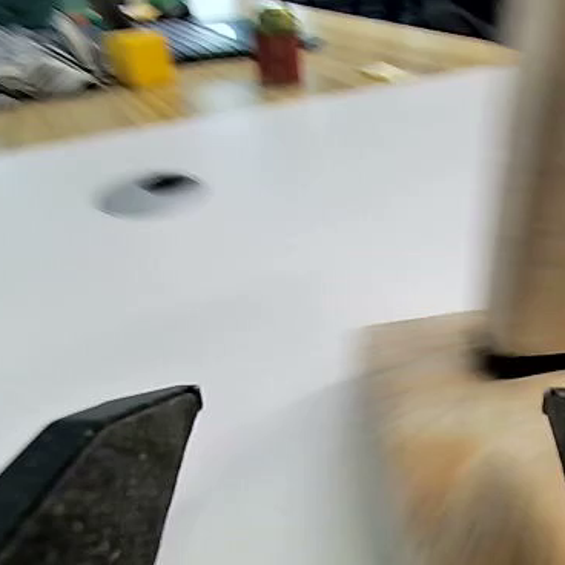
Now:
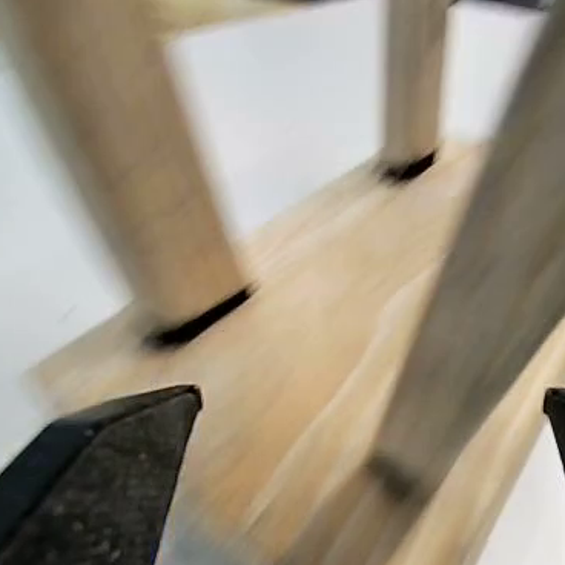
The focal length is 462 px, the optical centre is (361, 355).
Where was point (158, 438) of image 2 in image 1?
on the gripper
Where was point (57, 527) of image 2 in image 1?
on the gripper
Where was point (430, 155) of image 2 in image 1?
out of view
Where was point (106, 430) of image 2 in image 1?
on the gripper
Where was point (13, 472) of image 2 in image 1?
on the gripper
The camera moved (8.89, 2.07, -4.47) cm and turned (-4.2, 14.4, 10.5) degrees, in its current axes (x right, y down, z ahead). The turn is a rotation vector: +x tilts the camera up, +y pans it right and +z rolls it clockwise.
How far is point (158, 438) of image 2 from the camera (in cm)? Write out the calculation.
In image 1: it moves with the camera, so can't triangulate
Estimated depth ≈ 8.2 cm
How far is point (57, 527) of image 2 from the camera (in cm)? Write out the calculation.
In image 1: it moves with the camera, so can't triangulate
Estimated depth ≈ 5.7 cm
